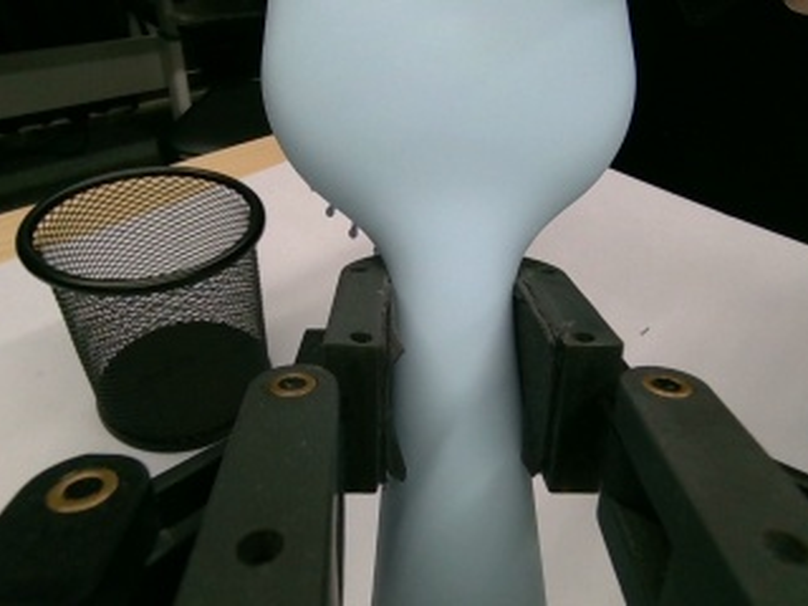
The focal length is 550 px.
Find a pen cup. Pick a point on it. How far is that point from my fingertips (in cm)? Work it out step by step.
Where the fingertips would meet: pixel (460, 313), depth ≈ 11.2 cm
Pen cup: pixel (137, 241), depth ≈ 25.3 cm
Ahead = object depth - fingertip depth = 25.3 - 11.2 = 14.1 cm
Right of the fingertips ≈ -13.6 cm
Down from the fingertips ≈ -3.1 cm
Total distance = √(ahead² + right² + down²) = √(14.1² + (-13.6)² + (-3.1)²) = 19.8 cm
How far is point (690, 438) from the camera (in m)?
0.063
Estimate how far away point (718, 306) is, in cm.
36.9
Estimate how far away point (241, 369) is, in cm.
24.4
